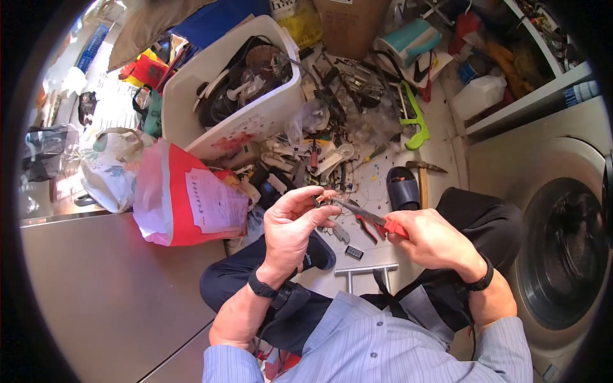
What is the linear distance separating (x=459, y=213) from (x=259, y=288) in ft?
1.422

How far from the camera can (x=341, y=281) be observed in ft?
2.514

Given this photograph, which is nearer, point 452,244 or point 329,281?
point 452,244

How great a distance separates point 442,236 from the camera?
0.226 m

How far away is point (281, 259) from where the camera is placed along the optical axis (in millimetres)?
257

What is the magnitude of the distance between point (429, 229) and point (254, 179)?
63.7 centimetres

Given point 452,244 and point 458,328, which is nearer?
point 452,244

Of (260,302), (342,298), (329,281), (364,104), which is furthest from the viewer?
(329,281)

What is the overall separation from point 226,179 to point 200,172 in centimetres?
15.2

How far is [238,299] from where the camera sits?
0.940 ft

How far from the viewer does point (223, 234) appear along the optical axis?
0.554m

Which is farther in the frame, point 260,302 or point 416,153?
point 416,153

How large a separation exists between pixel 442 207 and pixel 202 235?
0.630 m

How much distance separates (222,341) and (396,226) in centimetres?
37.2

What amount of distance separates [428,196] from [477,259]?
20.26 inches

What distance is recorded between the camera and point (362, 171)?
72.7 centimetres

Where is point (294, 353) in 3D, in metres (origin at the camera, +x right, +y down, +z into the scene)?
(-0.060, 0.378, 0.366)

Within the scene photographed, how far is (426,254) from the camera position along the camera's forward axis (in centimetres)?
22.4

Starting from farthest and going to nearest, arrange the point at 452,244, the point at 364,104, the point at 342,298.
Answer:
the point at 364,104 > the point at 342,298 > the point at 452,244

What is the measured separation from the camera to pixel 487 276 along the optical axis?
0.648 feet

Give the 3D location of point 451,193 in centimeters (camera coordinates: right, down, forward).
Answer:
(35.5, -1.1, 44.4)

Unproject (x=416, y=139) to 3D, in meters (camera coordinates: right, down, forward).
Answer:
(0.329, -0.199, 0.586)

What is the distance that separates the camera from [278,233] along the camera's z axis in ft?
0.850
